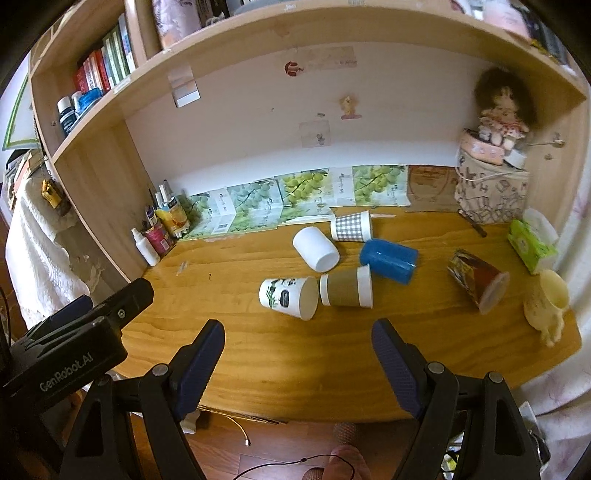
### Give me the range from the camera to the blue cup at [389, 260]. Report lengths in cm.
37.6 centimeters or so.

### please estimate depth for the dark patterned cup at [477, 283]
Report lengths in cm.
It's about 28.8 centimeters away.

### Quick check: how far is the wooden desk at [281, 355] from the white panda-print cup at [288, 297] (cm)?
I'd say 9.5 centimeters.

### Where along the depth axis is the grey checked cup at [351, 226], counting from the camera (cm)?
45.5 centimeters.

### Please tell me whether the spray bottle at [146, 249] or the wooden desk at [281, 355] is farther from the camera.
the spray bottle

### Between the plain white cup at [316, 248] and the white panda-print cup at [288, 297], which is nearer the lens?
It's the white panda-print cup.

